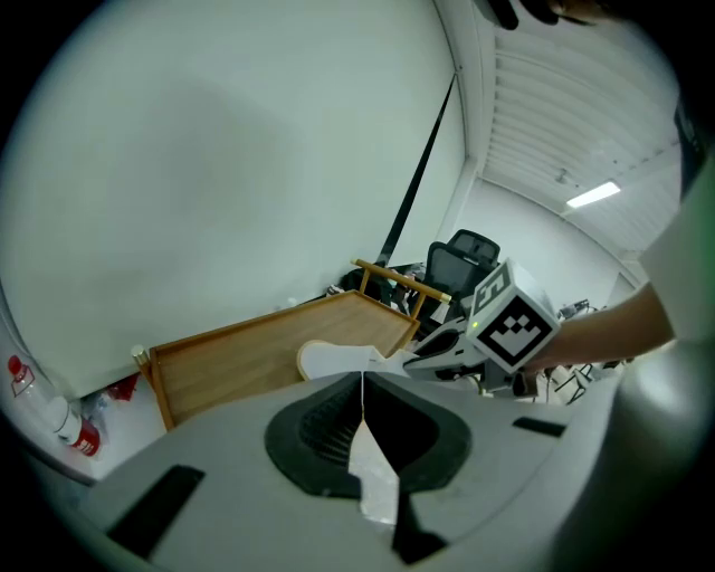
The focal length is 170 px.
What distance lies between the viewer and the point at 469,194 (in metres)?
3.025

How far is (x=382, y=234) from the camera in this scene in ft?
3.899

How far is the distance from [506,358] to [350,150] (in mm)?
787

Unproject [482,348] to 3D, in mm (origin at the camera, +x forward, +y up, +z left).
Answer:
(125, -52, -108)

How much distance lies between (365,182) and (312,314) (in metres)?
0.683

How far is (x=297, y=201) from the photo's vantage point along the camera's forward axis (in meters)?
0.518

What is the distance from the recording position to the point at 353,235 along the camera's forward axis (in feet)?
2.937

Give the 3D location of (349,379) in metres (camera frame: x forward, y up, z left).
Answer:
(0.095, -0.055, 0.006)

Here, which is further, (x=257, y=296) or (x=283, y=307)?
(x=283, y=307)

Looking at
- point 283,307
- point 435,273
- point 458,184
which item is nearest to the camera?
point 283,307

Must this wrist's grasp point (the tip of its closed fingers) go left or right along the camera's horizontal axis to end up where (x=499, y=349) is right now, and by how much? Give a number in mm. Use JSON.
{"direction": "right", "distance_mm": 114}

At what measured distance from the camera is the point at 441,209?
2188 millimetres

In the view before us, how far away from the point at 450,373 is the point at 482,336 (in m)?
0.086

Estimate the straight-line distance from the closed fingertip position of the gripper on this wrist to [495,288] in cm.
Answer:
13.5

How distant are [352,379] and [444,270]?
114.9 cm

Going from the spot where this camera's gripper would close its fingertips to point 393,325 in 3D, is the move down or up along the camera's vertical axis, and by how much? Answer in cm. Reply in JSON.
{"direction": "down", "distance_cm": 7.0}

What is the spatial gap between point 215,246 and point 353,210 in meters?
0.628

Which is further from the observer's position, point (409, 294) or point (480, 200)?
point (480, 200)

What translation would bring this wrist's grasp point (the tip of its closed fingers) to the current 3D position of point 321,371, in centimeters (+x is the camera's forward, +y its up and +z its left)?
(15.6, -8.7, 7.2)

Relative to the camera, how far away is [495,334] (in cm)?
11.7

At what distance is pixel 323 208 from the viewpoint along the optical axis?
2.066 ft

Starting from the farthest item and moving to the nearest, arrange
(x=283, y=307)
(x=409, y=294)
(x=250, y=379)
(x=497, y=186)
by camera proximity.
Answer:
(x=497, y=186)
(x=409, y=294)
(x=283, y=307)
(x=250, y=379)

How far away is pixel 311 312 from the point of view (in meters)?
0.478

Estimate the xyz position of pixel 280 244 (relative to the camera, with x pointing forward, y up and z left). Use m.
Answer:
(0.538, 0.153, 0.266)

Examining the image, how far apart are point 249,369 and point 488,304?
1.175 ft

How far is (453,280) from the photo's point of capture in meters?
1.067
